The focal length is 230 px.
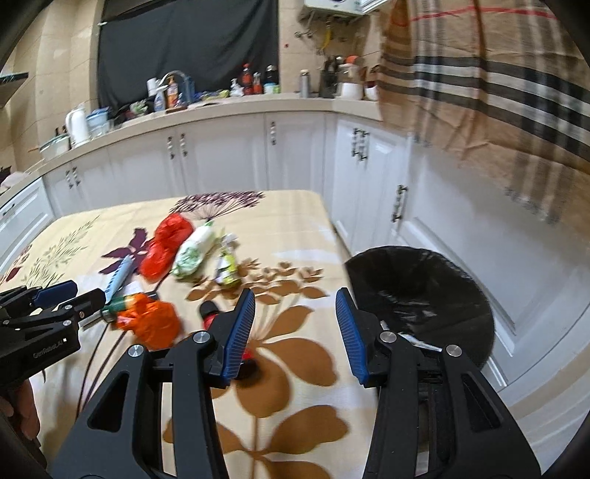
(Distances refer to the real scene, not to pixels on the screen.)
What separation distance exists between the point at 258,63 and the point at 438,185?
1.480 meters

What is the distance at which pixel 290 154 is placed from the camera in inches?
42.79

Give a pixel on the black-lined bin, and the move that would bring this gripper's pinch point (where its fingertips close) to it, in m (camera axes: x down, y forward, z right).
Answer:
[420,290], offset (0.068, 0.259, 0.241)

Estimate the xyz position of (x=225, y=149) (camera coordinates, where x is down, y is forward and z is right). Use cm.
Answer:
(-42.8, 100.8, -34.4)

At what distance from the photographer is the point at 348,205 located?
1036mm

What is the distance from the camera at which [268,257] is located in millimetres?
254

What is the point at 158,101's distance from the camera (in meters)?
1.197

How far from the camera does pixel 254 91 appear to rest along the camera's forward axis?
1.354 meters

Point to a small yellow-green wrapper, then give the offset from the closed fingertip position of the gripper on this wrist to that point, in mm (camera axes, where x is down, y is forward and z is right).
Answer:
(226, 267), offset (-8, 81, -68)

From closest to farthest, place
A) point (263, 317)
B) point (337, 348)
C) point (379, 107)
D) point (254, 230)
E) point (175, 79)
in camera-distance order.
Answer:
1. point (337, 348)
2. point (263, 317)
3. point (254, 230)
4. point (379, 107)
5. point (175, 79)

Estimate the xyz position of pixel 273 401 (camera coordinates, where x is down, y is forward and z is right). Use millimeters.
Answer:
(112, 126, -15)

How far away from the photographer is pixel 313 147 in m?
1.083

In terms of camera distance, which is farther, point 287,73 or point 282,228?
point 287,73

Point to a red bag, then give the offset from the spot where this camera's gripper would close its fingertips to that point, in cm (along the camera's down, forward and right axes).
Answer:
(169, 244), offset (-2.9, 10.7, -14.9)

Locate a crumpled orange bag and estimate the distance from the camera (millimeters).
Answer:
(151, 320), 141 millimeters

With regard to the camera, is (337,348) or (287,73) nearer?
(337,348)

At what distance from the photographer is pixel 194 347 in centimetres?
6.9

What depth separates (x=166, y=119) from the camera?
2.740 feet

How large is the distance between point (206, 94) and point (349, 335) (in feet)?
5.557

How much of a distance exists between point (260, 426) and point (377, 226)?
2.506 ft

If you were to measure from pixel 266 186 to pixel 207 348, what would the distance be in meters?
1.142

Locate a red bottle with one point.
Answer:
(210, 313)
